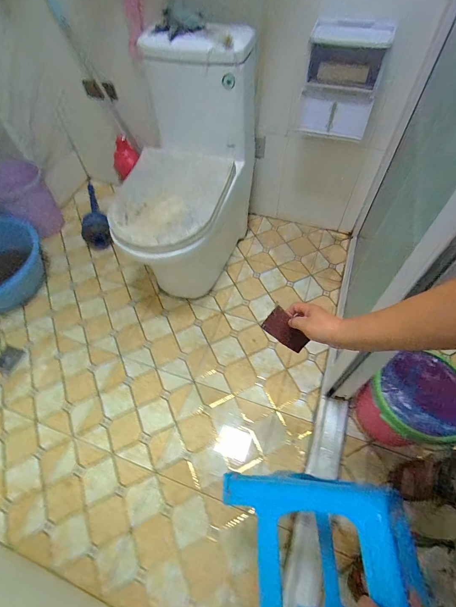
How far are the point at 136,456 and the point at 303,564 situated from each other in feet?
1.82

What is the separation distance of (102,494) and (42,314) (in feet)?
2.51

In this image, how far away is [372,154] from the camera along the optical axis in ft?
3.88

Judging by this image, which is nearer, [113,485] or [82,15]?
[113,485]

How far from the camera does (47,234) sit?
4.822ft

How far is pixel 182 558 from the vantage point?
817 millimetres

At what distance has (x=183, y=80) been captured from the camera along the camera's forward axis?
108.7 cm

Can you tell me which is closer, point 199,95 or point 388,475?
point 388,475

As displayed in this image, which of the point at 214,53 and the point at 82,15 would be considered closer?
the point at 214,53

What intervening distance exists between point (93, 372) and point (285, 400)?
0.71 m

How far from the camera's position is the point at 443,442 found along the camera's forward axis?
0.73 meters

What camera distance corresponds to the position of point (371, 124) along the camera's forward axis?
3.409 ft

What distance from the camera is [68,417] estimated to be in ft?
3.41

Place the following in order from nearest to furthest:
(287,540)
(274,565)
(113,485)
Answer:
(274,565) < (287,540) < (113,485)

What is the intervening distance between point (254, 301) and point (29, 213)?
1.15 metres

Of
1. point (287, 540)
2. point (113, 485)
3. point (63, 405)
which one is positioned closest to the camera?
point (287, 540)

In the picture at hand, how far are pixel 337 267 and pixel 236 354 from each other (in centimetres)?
61.7

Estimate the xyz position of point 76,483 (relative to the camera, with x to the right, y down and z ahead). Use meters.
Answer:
(-0.466, 0.554, 0.923)

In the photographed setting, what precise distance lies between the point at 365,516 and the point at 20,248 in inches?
64.07

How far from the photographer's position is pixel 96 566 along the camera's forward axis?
2.648 feet

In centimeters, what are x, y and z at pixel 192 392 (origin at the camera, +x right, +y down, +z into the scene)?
(-12.4, 31.3, 105.3)

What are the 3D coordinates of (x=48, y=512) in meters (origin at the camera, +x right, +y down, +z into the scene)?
(-0.525, 0.615, 0.884)

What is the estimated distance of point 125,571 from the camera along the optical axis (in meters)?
0.80
